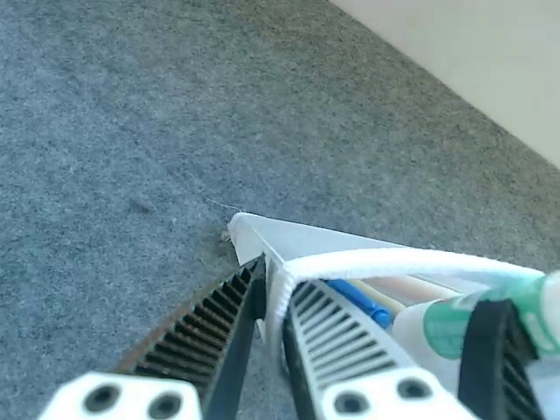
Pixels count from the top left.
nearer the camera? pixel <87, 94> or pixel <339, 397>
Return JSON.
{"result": "pixel <339, 397>"}
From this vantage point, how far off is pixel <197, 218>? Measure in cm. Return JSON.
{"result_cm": 32.3}
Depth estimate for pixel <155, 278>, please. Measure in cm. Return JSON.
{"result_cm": 29.1}
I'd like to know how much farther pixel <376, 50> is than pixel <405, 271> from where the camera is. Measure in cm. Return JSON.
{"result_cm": 37.7}
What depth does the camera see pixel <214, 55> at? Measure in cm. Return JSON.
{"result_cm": 42.5}
